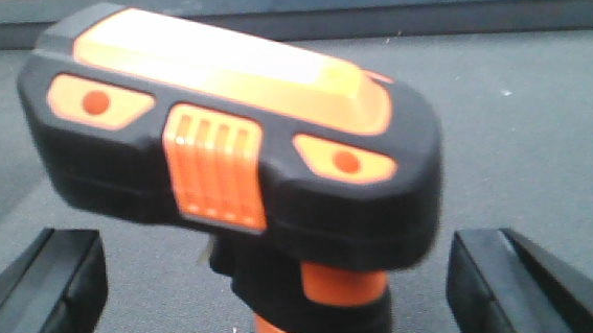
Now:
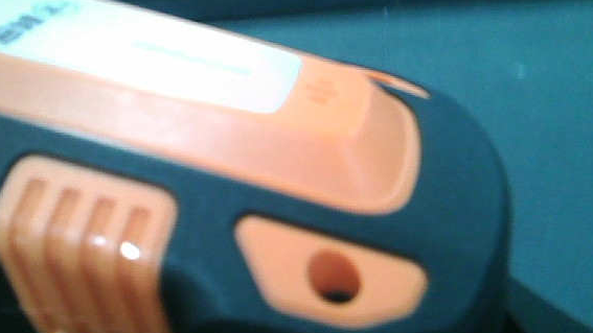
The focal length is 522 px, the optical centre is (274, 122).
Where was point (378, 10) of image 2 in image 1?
[380, 39]
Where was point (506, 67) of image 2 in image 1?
[493, 91]
